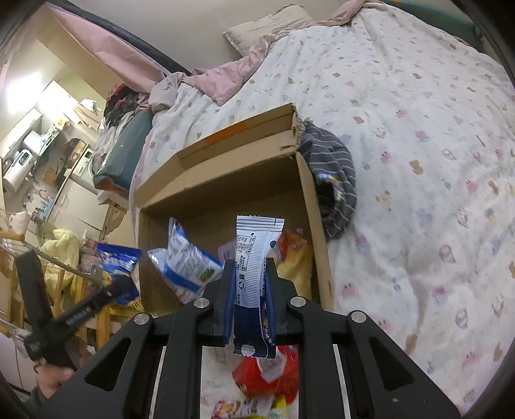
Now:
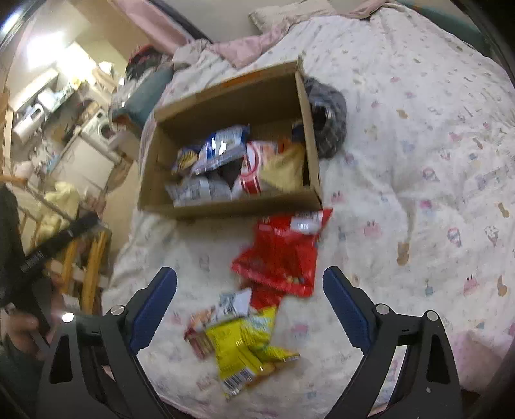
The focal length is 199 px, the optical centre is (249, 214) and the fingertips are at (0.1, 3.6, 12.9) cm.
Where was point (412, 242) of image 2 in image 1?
[420, 335]
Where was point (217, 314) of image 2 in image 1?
[242, 411]
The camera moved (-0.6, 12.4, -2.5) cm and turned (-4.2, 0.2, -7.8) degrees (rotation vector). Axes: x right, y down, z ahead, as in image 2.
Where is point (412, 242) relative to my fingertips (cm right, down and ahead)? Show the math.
In image 1: (420, 335)
Lens distortion: too large to triangulate
Depth by eye ~ 17.2 cm
Right of the camera ~ 18.9 cm
Down from the camera ~ 3.3 cm
Offset = (right, down, depth) - fingertips = (18.9, 3.3, 17.2) - (0.1, 3.6, 12.9) = (18.8, -0.3, 4.3) cm
Would the fingertips close on that exact spot? no
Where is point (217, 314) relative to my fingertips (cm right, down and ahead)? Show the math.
In image 1: (242, 411)
Lens distortion: too large to triangulate
Depth by eye ~ 20.7 cm
Right of the camera ~ -3.7 cm
Down from the camera ~ 11.5 cm
Offset = (right, down, depth) - fingertips = (-3.7, 11.5, 20.7) - (0.1, 3.6, 12.9) = (-3.8, 7.9, 7.8) cm
Would the fingertips close on that exact spot? no
